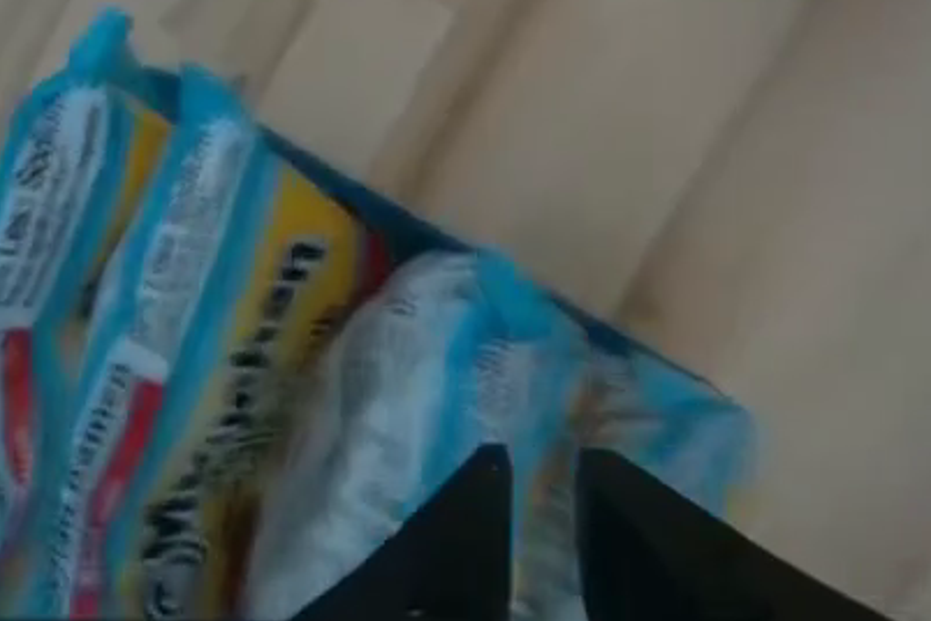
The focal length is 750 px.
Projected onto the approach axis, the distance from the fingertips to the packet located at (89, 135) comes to 4.1cm.
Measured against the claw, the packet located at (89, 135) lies left.
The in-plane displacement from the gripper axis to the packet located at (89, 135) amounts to 8.0cm left and 4.6cm up.
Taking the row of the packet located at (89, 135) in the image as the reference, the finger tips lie below it.
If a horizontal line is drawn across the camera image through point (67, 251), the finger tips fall below it.
